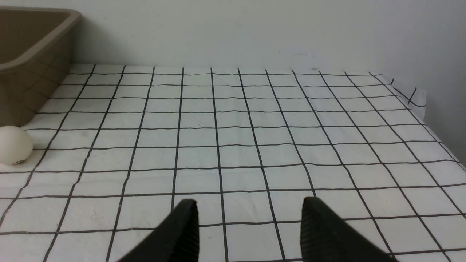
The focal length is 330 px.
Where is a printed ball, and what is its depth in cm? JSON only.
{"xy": [16, 143], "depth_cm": 34.7}
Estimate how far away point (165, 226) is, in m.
0.094
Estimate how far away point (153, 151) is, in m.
0.383
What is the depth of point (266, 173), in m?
0.362
